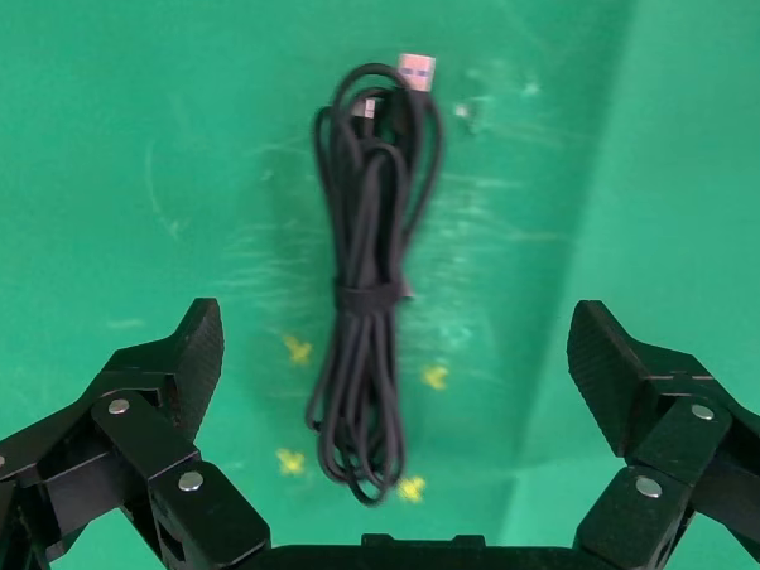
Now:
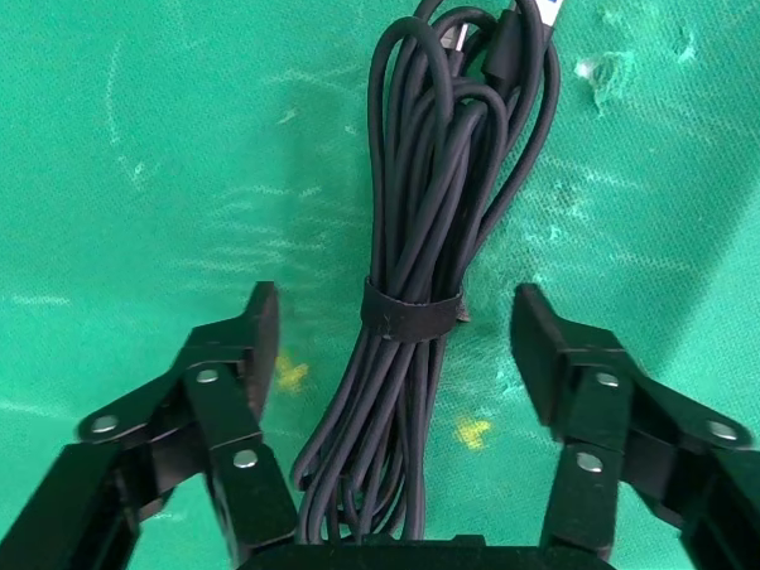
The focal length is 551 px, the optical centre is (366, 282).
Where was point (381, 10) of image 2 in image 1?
[317, 95]
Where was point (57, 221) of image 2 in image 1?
[126, 267]
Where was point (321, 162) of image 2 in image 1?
[293, 202]
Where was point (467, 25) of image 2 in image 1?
[371, 99]
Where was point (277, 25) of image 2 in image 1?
[250, 117]
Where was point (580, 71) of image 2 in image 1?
[458, 112]
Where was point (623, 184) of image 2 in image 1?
[505, 185]
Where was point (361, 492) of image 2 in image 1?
[357, 425]
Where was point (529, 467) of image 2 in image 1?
[479, 395]
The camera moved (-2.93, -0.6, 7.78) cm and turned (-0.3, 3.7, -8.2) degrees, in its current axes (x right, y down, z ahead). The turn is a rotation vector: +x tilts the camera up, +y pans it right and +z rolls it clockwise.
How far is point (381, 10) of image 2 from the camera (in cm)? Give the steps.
Same point in image 1: (317, 95)
Lens distortion: small
Without the rotation = (317, 95) rotated by (0.3, -3.7, 8.2) degrees = (309, 83)
Disparity in y = 83 - 10 = 73 px
Pixels from centre = 83 - 282 = -199 px
Depth = (focal length * move down - pixels from centre * move ahead) / disparity = (551 * (-0.6) - (-199) * 7.78) / 73 = (-330.6 - (-1548.22)) / 73 = 1217.62 / 73 = 16.7 cm
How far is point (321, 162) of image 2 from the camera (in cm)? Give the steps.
Same point in image 1: (293, 202)
Lens distortion: small
Without the rotation = (293, 202) rotated by (0.3, -3.7, 8.2) degrees = (269, 186)
Disparity in x = 269 - 321 = -52 px
Pixels from centre = 269 - 366 = -97 px
Depth = (focal length * move right - pixels from centre * move ahead) / disparity = (551 * (-2.93) - (-97) * 7.78) / (-52) = (-1614.43 - (-754.66)) / (-52) = -859.77 / (-52) = 16.5 cm
